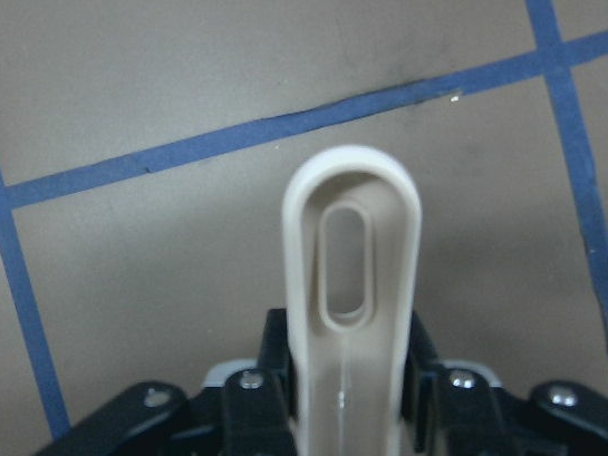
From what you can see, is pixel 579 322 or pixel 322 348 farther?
pixel 579 322

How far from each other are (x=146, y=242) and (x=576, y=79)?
182 millimetres

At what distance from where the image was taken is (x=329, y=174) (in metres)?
0.12

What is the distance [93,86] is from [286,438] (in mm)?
178

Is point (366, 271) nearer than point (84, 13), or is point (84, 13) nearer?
point (366, 271)

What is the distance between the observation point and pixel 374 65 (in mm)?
204

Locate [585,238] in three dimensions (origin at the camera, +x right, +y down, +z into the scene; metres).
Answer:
(0.109, 0.004, 0.200)

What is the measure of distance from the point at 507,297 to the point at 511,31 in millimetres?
103

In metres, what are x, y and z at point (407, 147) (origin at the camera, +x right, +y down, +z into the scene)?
(0.041, -0.032, 0.204)

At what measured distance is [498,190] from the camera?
20.2 cm

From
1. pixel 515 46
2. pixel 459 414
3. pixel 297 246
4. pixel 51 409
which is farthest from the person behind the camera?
pixel 51 409

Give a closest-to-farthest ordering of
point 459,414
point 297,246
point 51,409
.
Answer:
point 459,414 < point 297,246 < point 51,409

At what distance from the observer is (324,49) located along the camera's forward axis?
205 mm

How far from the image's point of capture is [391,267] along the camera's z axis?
13.8cm

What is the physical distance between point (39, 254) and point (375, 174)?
0.523ft

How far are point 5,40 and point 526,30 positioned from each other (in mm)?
213

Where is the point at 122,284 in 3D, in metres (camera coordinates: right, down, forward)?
(-0.076, 0.024, 0.215)

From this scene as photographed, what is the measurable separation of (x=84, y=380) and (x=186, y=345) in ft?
0.15

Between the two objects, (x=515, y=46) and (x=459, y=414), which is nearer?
(x=459, y=414)

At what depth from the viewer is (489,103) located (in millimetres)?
200

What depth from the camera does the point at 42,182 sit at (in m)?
0.22

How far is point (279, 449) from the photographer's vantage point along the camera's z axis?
8.6cm

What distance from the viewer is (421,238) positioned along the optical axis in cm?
20.5
